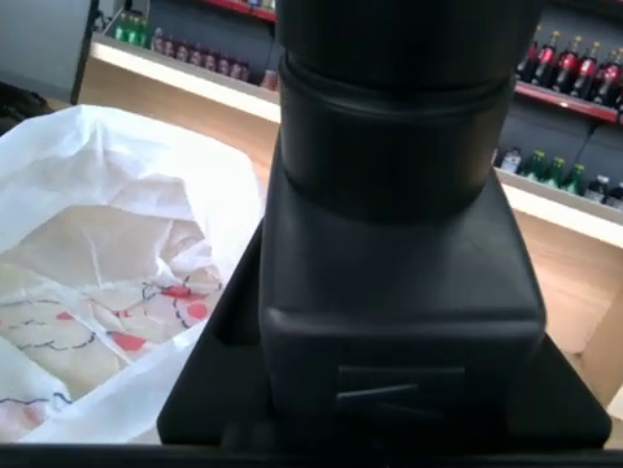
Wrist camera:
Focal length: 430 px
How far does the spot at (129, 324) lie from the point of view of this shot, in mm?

340

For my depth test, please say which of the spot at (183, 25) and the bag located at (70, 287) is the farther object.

spot at (183, 25)

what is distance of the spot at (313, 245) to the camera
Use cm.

6.3

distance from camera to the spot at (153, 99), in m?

0.614

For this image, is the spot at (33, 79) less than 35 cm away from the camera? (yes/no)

no

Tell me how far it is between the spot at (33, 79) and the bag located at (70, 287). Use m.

0.314

